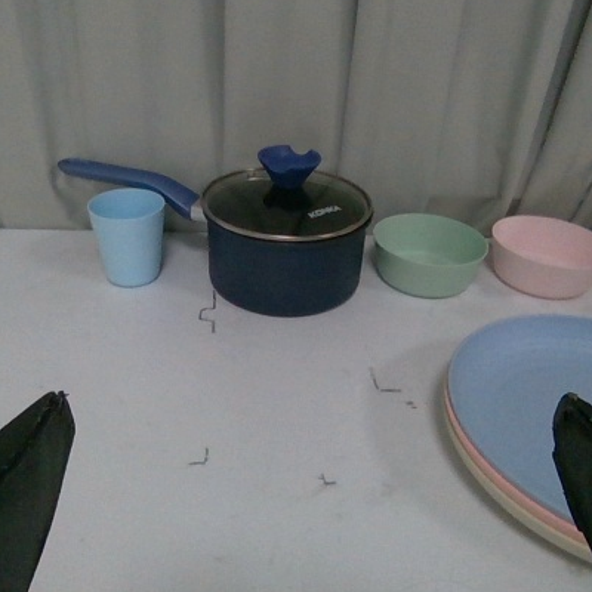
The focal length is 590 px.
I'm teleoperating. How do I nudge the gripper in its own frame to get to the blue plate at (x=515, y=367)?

216 mm to the right / 244 mm down / 308 mm forward

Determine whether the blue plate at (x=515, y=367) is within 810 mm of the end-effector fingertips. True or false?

true

